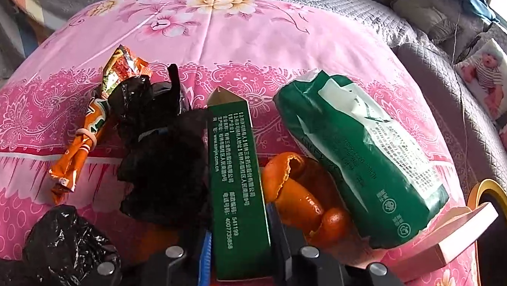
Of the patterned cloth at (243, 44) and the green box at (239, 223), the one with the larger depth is the patterned cloth.
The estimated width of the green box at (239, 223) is 2.4 centimetres.
